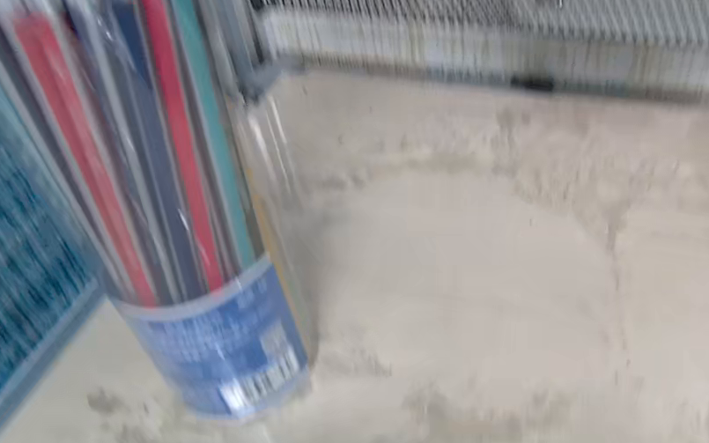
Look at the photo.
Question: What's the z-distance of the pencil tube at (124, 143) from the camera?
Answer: 176 mm

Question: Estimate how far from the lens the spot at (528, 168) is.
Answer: 340 mm

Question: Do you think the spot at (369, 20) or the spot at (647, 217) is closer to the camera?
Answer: the spot at (647, 217)

